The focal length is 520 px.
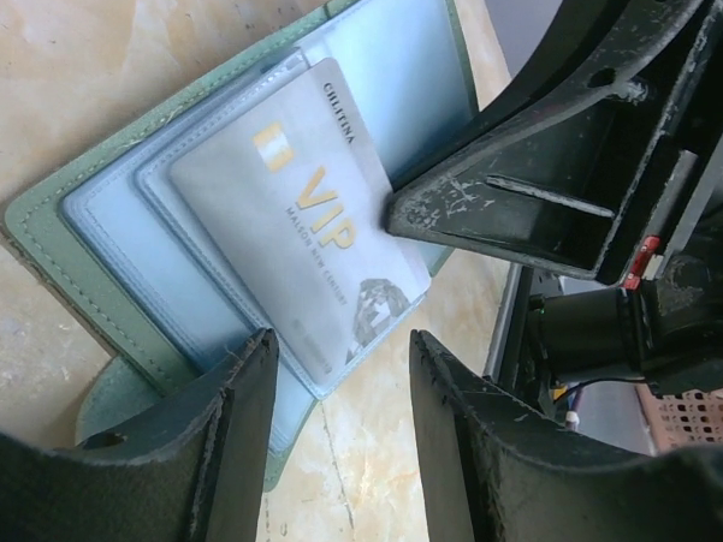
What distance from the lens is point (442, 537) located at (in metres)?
0.097

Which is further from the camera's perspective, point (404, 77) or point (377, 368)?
point (377, 368)

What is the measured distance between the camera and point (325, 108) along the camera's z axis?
143mm

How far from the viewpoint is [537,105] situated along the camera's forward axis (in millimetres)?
168

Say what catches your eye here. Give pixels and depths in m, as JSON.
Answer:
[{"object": "silver-grey credit card", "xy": [302, 215], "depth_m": 0.146}]

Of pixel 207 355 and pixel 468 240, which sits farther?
pixel 468 240

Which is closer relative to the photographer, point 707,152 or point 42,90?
point 42,90

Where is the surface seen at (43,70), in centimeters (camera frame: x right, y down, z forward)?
(-7.5, -4.8, 11.9)

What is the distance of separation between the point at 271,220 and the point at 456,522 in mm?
88

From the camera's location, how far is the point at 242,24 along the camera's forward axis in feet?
0.604

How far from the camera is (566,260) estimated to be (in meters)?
0.185

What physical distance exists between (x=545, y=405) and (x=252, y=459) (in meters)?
0.299

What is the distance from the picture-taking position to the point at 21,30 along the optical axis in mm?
116

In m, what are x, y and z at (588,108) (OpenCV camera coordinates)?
(0.075, -0.053, 0.174)

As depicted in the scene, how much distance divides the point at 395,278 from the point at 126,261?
8.6cm

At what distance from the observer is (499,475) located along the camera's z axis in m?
0.063

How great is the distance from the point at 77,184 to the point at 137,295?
0.029 metres

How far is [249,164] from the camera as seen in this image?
133 millimetres
